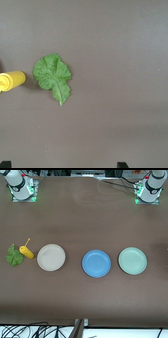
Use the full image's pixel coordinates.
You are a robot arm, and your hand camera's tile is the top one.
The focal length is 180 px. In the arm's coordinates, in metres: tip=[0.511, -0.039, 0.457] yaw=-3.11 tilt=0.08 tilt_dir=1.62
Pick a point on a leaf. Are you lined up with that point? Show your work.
Leaf: at (52, 77)
Going straight down, the gripper lands at: (72, 92)
Error right in the image: about -0.064 m
Error up in the image: about 0.052 m
Image right, in the arm's axes = (cos(yaw), sin(yaw)) = (cos(-3.11), sin(-3.11)) = (-1.000, -0.032)
Image up, in the arm's axes = (-sin(yaw), cos(yaw)) = (0.032, -1.000)
Move = error right * image right + error up * image up = -0.064 * (-1.000, -0.032) + 0.052 * (0.032, -1.000) = (0.066, -0.050) m
New position = tip + move = (0.511, -0.039) + (0.066, -0.050) = (0.577, -0.089) m
Distance to move = sqrt(0.066^2 + (-0.050)^2) = 0.083 m
Lined up (within 0.02 m)? 0.083 >= 0.02, so no
